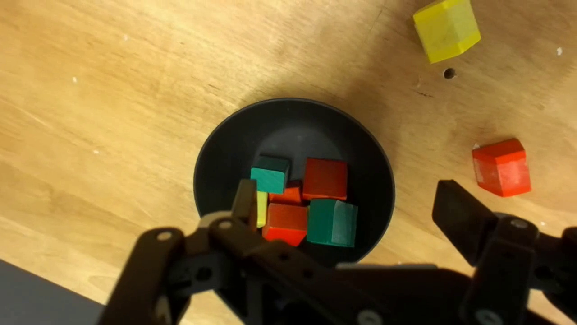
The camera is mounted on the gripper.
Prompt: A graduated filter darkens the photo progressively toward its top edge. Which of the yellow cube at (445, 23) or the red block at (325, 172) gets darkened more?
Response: the yellow cube

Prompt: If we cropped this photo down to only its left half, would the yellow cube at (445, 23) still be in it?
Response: no

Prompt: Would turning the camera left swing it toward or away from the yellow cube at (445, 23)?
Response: away from

